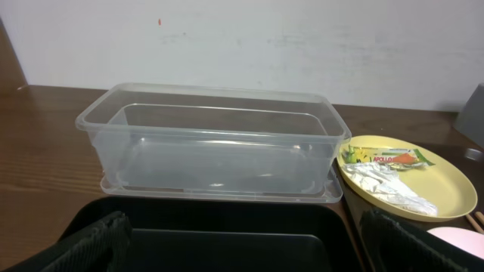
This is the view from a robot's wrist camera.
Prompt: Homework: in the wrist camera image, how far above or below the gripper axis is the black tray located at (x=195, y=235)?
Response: 146 mm down

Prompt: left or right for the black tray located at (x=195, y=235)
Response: left

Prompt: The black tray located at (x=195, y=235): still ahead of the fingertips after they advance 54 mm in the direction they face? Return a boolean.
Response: true

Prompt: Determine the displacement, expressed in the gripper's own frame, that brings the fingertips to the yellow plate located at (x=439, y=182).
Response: 294 mm right; 151 mm down; 228 mm forward

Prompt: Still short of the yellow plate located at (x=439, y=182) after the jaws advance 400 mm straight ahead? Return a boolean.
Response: false

